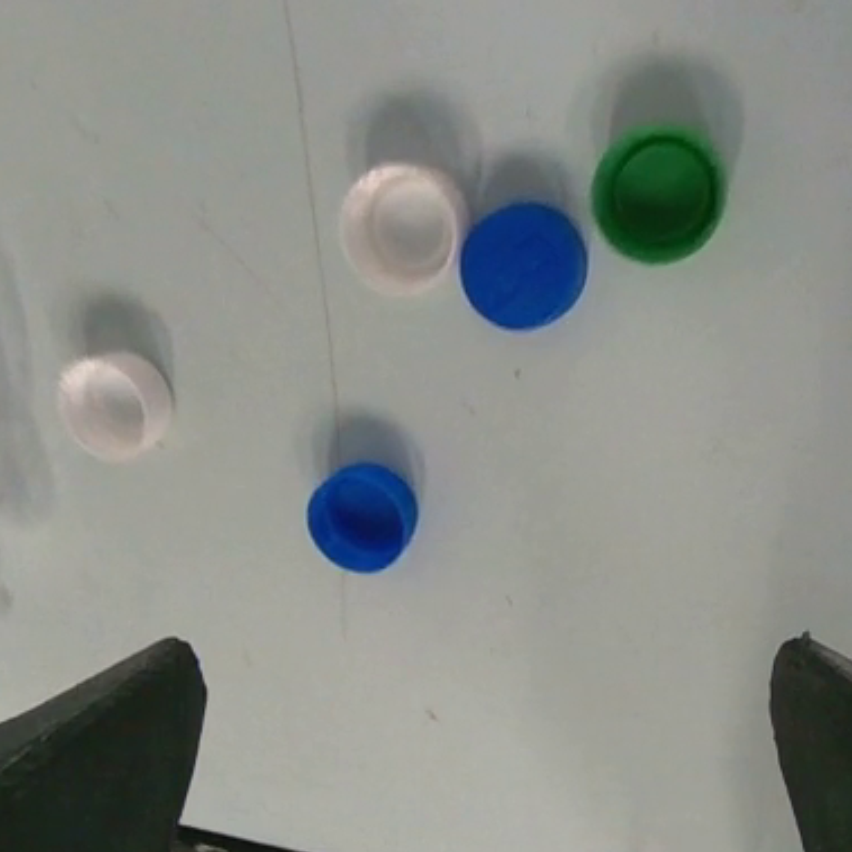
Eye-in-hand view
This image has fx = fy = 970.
Packing a shelf left to right in the order shown in the photo, does the green cap @ (659, 169) go in before or after the white cap @ (403, 214)?

after

To slide the green cap @ (659, 169) away from the centre of the photo, which side of it should you push on, right or left?

left

